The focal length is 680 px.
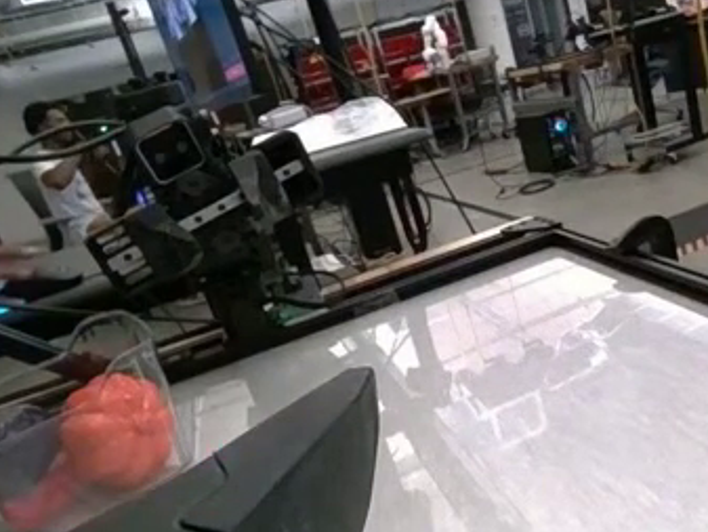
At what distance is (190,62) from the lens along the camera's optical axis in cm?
129.5

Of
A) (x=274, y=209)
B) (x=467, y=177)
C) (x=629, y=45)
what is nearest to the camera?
(x=274, y=209)

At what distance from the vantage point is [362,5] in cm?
563.6

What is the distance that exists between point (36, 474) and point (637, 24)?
4954 millimetres

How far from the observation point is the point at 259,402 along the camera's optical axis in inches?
24.81

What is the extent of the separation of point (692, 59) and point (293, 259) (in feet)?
17.137

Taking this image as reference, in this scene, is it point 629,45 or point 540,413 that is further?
point 629,45

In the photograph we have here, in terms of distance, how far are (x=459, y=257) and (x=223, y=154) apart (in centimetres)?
34.4

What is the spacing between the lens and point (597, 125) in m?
5.349

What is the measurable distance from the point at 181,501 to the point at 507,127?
627.1 centimetres

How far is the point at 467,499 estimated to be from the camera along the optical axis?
38.7cm

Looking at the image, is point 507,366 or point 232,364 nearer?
point 507,366

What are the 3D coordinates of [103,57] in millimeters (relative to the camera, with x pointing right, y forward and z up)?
(-1881, 5745, 1604)

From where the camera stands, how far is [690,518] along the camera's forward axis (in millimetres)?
306

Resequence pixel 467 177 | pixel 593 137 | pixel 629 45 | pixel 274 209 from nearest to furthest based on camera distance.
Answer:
pixel 274 209
pixel 629 45
pixel 593 137
pixel 467 177

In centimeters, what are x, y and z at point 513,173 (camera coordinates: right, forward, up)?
(132.8, 553.6, 76.8)

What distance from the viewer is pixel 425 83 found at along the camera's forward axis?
19.576ft

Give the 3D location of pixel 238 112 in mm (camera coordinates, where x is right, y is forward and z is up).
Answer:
(-184, 1199, 255)

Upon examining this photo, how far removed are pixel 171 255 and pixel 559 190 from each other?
4.375 meters

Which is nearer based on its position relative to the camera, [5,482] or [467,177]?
[5,482]

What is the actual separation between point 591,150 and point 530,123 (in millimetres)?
563

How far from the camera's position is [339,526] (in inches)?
3.42

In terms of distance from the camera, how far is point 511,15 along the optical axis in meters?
5.603
